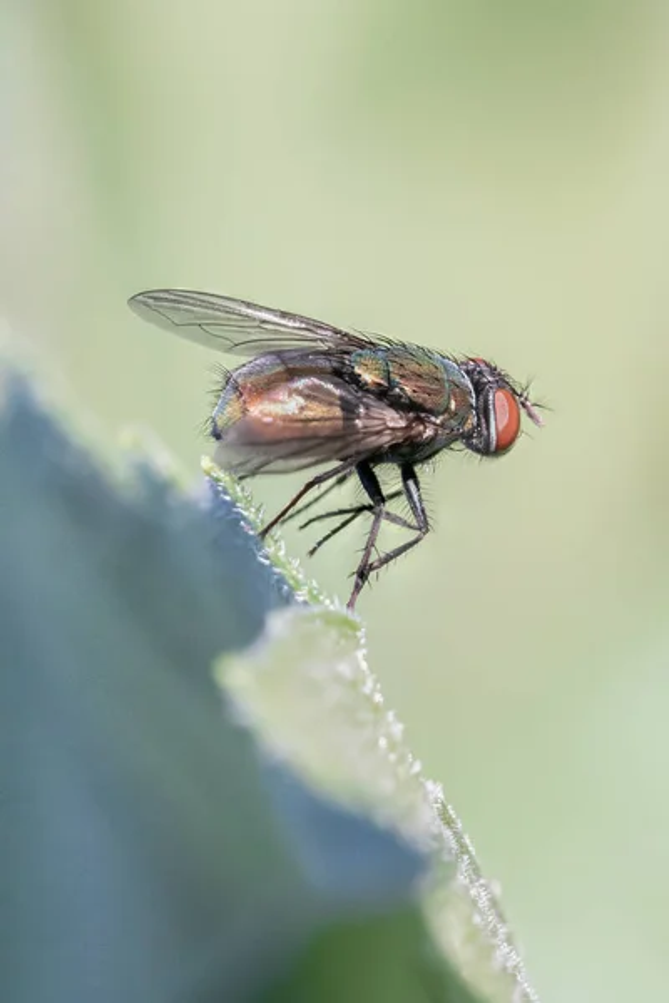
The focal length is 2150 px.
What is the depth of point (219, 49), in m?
0.067
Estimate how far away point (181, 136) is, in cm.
6.6
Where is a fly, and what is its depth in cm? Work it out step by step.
Pixel: (340, 407)
Endpoints: (132, 306), (500, 453)
Size in the image = √((500 - 132)² + (453 - 306)²) = 396 px
True size ≈ 1.1 cm
Depth = focal length × true size / size in the image = 2150 × 1.1 / 396 = 6.0 cm
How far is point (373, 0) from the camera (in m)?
0.068
